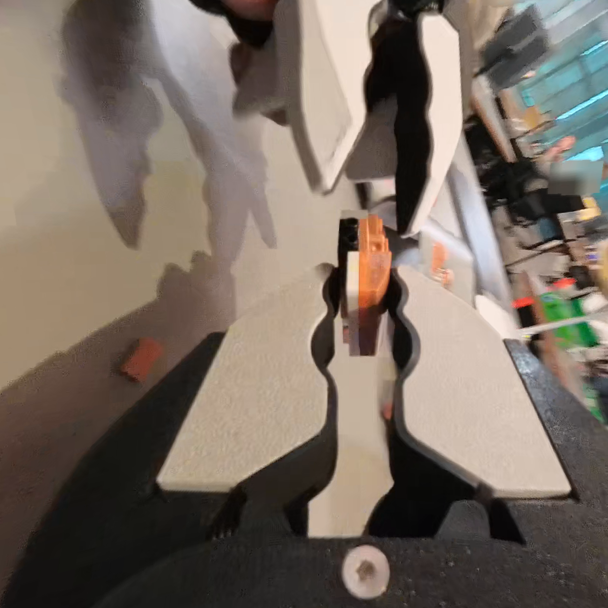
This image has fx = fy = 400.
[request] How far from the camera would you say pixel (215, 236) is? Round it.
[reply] 8 in
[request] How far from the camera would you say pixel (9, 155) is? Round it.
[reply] 6 in
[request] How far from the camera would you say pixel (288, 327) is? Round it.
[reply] 4 in
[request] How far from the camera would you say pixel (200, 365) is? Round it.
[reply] 4 in
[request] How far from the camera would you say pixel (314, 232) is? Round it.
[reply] 11 in
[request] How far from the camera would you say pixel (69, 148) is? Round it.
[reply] 7 in
